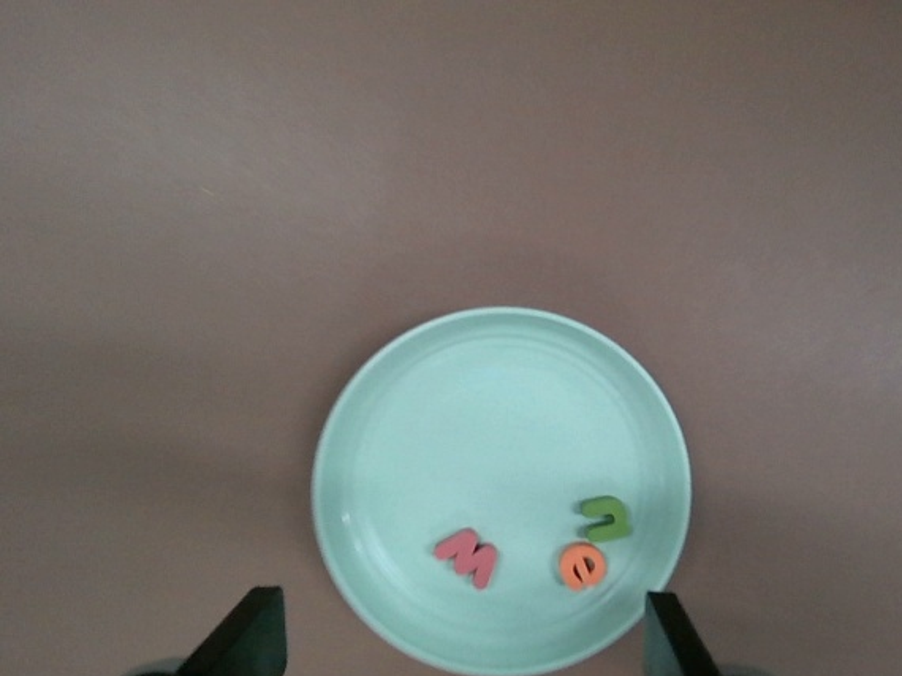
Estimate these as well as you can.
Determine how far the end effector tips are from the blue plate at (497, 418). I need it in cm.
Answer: Around 17.7 cm to the blue plate at (497, 418).
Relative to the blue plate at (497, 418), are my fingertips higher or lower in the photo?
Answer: In the photo, the fingertips appear lower than the blue plate at (497, 418).
